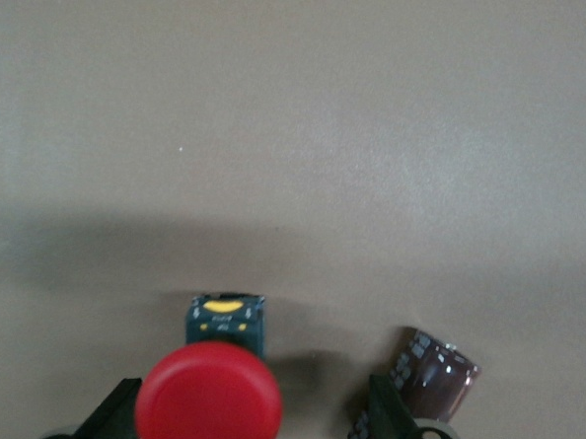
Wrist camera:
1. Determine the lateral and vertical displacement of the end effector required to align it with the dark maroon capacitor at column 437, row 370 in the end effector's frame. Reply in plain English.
The offset is 7.5 cm to the right and 0.9 cm up.
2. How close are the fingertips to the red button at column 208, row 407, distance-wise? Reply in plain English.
7.0 cm away.
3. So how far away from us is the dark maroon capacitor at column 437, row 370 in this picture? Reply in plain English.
The depth is 15.7 cm.
